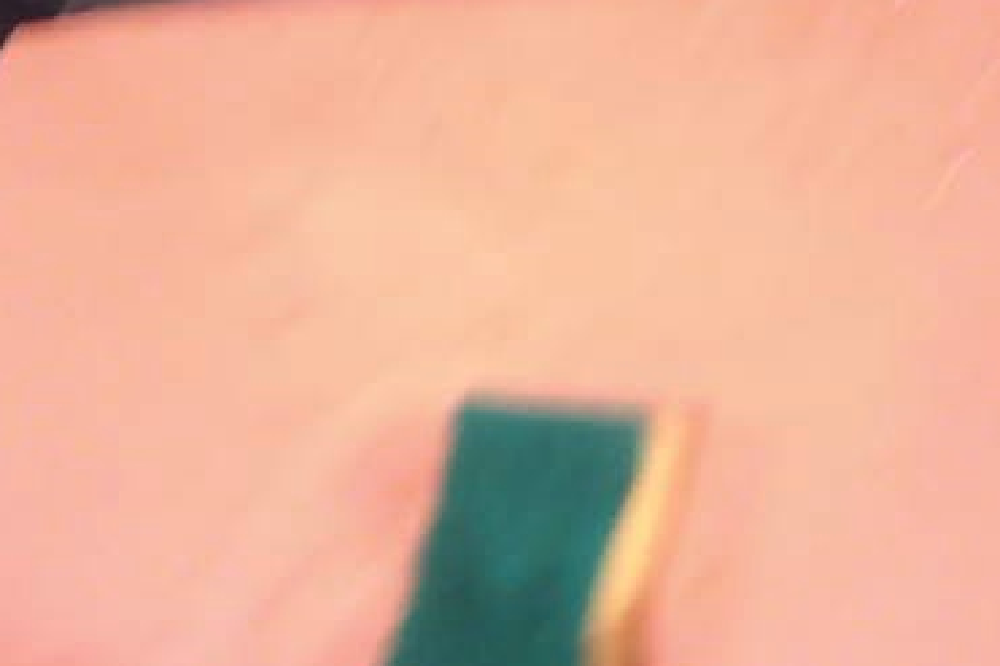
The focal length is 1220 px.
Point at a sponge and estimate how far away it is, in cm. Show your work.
Location: (516, 637)
Edges: (426, 535), (642, 603)
Apparent span = sqrt((642 - 426)**2 + (603 - 535)**2) = 226 px
Real span ~ 6.8 cm
Depth = focal length * real span / apparent span = 1220 * 6.8 / 226 = 36.7 cm
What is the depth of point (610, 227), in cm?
44.0
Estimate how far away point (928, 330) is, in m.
0.365
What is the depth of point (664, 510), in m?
0.366
